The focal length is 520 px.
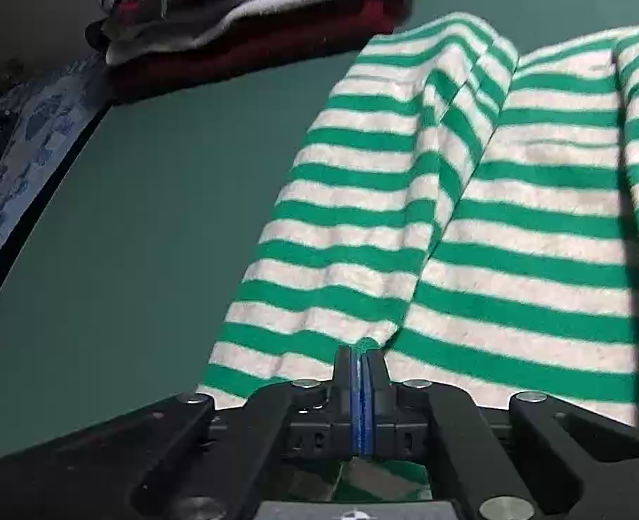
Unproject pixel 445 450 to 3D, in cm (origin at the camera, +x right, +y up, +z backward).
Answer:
(1.9, -2.9, -7.3)

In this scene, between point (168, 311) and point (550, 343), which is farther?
point (168, 311)

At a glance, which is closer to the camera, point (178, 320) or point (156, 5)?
point (178, 320)

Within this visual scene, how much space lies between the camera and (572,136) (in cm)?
18.4

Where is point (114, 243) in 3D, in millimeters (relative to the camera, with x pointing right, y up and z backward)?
(-134, 9, -321)

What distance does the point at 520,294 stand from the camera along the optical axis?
6.62 inches

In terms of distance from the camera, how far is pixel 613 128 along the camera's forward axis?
0.578 ft

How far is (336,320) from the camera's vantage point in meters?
0.189

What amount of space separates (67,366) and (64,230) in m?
0.134

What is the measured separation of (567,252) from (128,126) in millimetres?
365

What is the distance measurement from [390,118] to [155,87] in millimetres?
257

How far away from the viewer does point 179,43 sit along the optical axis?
13.81 inches

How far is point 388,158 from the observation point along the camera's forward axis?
0.214 metres

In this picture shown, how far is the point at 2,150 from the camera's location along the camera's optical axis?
2.111 ft

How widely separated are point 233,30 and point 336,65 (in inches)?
3.21

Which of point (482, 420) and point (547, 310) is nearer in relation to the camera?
point (482, 420)

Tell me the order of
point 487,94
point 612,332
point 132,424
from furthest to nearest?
point 487,94
point 612,332
point 132,424

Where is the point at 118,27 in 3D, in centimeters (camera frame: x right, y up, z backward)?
(-16.6, 18.4, -36.8)

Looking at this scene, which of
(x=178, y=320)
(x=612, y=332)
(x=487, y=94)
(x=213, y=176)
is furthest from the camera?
(x=213, y=176)

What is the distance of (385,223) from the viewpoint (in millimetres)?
200

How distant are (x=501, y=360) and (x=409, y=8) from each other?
9.43 inches

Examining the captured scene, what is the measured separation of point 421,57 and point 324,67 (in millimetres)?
98

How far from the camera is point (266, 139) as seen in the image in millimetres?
296
